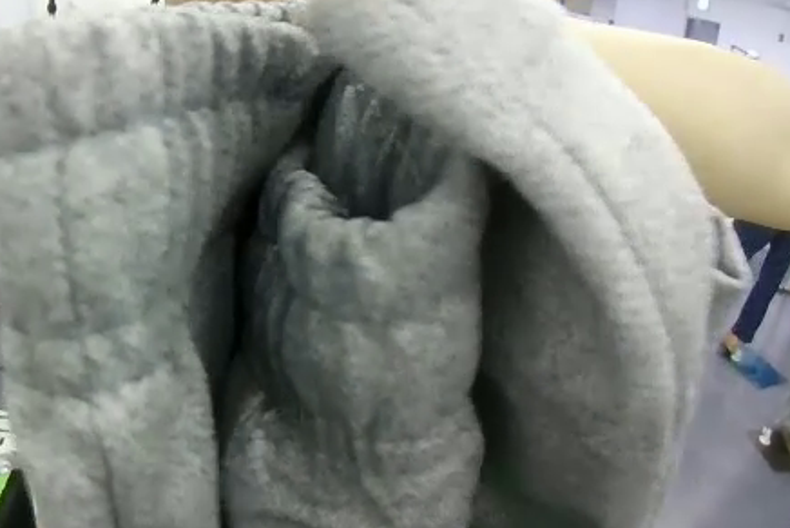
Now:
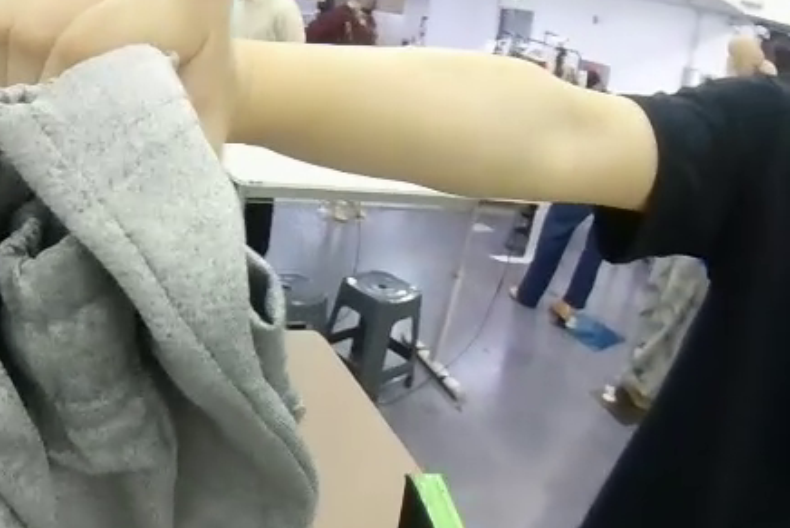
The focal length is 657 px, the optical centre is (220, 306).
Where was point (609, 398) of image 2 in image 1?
[765, 441]
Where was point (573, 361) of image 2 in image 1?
[734, 398]
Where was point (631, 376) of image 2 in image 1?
[789, 421]
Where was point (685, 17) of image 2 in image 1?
out of view
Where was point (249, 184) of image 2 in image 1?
hidden
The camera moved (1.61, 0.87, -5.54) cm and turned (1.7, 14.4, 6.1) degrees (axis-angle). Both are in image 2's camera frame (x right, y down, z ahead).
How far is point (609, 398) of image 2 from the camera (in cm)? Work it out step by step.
In image 1: (765, 441)
Lens distortion: too large to triangulate
Depth by eye ≈ 254.0 cm
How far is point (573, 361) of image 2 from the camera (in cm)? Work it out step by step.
In image 1: (734, 398)
Lens distortion: too large to triangulate
Depth by eye ≈ 286.1 cm
